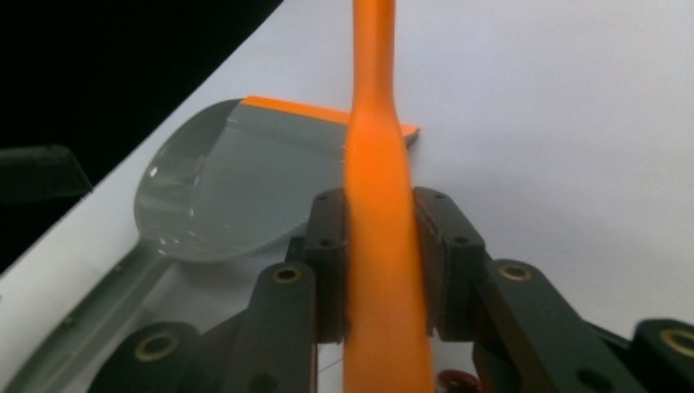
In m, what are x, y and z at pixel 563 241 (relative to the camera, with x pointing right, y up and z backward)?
(0.098, -0.021, -0.159)

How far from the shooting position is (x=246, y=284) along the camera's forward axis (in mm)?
209

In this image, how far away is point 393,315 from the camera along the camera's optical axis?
0.251ft

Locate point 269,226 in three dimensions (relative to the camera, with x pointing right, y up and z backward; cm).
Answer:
(-4.9, -2.0, -22.7)

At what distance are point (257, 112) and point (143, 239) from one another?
0.465ft

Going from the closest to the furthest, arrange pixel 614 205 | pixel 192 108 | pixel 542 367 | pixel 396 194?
pixel 542 367 → pixel 396 194 → pixel 614 205 → pixel 192 108

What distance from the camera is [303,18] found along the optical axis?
0.395m

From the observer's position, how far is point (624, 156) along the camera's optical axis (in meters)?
0.172

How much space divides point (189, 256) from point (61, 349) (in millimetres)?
76

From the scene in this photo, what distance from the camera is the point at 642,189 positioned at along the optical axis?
161mm

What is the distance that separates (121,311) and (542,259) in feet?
0.696

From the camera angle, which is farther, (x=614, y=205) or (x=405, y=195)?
(x=614, y=205)

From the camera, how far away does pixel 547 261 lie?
157 millimetres

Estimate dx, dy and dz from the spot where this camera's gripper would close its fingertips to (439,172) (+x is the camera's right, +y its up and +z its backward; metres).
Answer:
(0.045, 0.020, -0.094)

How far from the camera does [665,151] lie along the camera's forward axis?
0.547 ft

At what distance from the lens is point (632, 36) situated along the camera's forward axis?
21.4cm

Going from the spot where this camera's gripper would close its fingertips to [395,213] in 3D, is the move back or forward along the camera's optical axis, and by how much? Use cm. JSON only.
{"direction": "back", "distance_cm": 2.2}

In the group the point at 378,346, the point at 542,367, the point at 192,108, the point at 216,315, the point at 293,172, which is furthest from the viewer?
the point at 192,108

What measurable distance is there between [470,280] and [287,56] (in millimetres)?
336

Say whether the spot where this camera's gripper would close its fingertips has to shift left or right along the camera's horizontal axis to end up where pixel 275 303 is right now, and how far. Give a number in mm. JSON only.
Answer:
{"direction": "left", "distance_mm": 21}

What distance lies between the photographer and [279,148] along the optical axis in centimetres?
26.8

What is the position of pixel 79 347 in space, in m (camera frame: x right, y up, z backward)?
(-0.134, -0.076, -0.176)

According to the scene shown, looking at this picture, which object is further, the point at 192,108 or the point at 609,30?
the point at 192,108

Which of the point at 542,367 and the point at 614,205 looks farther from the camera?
the point at 614,205

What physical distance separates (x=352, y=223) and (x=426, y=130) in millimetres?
155

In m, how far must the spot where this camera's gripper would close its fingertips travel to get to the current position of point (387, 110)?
0.033
